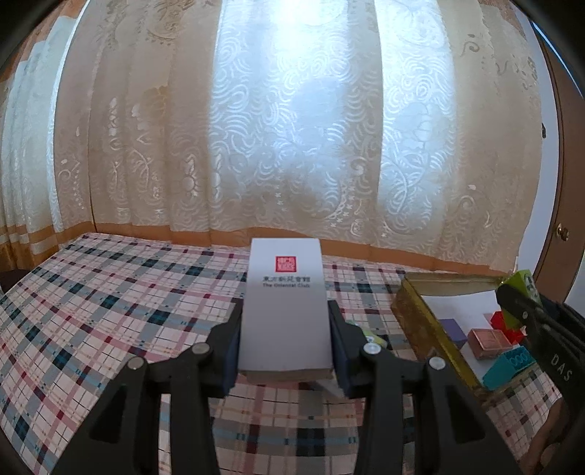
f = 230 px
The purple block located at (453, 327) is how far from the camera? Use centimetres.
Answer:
Somewhere near 19.6 cm.
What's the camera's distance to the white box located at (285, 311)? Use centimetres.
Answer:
That's 10.0 cm.
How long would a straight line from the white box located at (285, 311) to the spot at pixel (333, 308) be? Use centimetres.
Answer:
Roughly 2.4 cm.
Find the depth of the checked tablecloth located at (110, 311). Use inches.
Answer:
Close to 7.9 in.
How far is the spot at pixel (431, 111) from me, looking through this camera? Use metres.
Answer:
0.246 m from the camera.
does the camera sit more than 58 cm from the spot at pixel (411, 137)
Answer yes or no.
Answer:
No.
